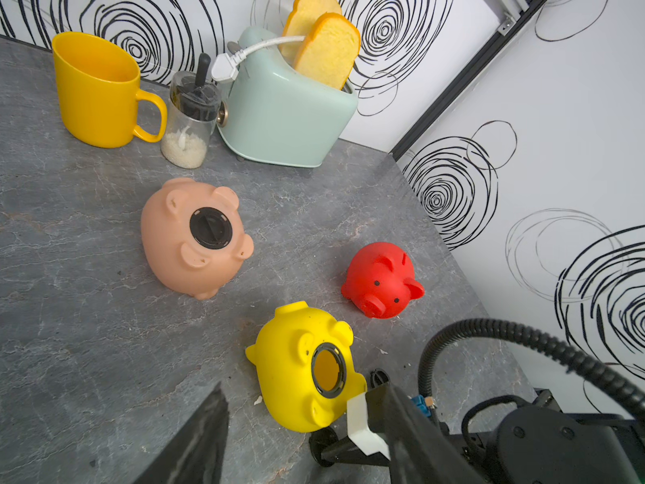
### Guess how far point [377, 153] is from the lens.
85.3 cm.

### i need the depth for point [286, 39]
39.6 cm.

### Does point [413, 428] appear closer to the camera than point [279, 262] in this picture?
Yes.

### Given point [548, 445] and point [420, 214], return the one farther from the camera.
Point [420, 214].

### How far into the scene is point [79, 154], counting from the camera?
32.6 cm.

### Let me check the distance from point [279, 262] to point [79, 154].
29.2 cm.

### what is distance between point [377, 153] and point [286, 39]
50.8 cm.

